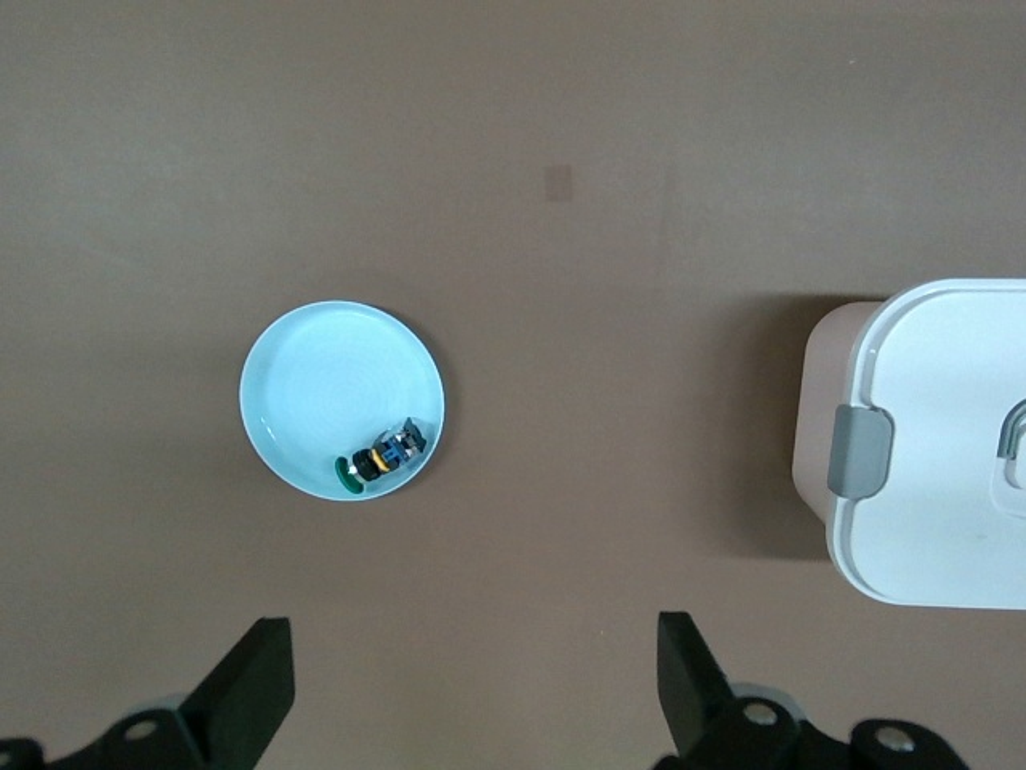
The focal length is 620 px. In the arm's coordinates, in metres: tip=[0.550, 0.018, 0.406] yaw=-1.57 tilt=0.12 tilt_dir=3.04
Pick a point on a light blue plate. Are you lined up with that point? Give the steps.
Light blue plate: pixel (337, 372)
Where the gripper would land: (512, 364)
Gap right in the image ≈ -0.161 m
Gap up in the image ≈ -0.005 m
Image right, in the arm's axes = (cos(yaw), sin(yaw)) = (cos(-1.57), sin(-1.57)) = (0.001, -1.000)
Image up, in the arm's axes = (-sin(yaw), cos(yaw)) = (1.000, 0.001)
Move = gap right * image right + gap up * image up = -0.161 * (0.001, -1.000) + (-0.005) * (1.000, 0.001) = (-0.005, 0.161) m
Target = tip + move = (0.550, 0.018) + (-0.005, 0.161) = (0.545, 0.179) m
Distance to move = sqrt((-0.005)^2 + 0.161^2) = 0.161 m
Lined up (within 0.02 m)? 0.161 >= 0.02, so no
